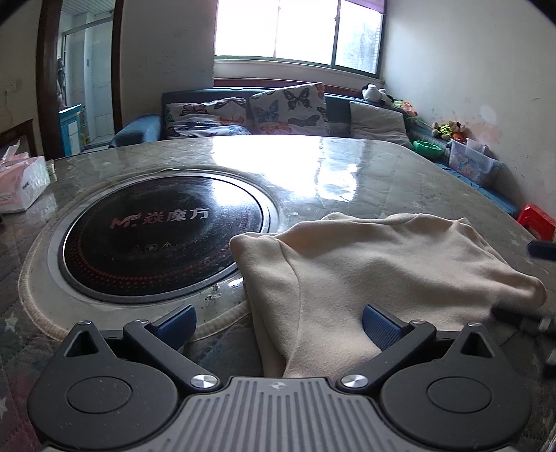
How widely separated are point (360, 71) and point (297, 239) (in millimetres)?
3263

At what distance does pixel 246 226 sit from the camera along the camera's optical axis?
253mm

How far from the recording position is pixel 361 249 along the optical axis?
0.19m

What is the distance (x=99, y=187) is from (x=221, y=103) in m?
1.62

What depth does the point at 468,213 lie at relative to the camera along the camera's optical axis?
13.10 inches

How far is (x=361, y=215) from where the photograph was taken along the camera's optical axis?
0.28 metres

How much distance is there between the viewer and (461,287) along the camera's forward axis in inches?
6.15

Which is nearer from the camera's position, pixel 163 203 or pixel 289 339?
pixel 289 339

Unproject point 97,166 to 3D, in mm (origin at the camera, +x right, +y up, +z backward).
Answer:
(-336, 146, -372)

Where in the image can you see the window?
(295, 31)

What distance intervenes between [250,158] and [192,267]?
271 mm

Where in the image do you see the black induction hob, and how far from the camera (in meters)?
[160, 236], 0.228 meters

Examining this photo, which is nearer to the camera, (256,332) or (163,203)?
(256,332)

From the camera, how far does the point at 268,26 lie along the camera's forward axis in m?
1.99

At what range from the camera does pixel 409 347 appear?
0.07 meters

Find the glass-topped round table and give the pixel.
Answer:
(365, 167)

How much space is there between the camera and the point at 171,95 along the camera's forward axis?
156.2cm

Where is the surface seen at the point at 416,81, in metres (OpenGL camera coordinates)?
(1.450, 1.746, -2.051)

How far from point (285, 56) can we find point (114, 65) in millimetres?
1758

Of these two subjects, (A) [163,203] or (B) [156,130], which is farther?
(B) [156,130]
